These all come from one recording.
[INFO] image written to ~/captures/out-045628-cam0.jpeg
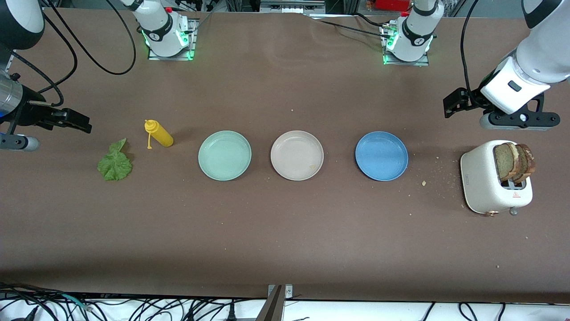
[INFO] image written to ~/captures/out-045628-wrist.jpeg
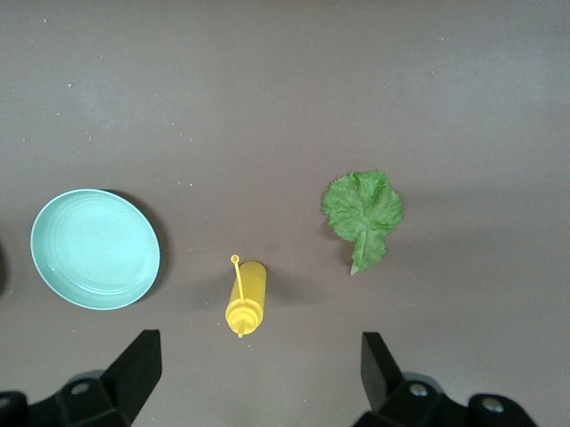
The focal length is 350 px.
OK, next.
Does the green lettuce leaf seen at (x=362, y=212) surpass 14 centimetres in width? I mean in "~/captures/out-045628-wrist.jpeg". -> nope
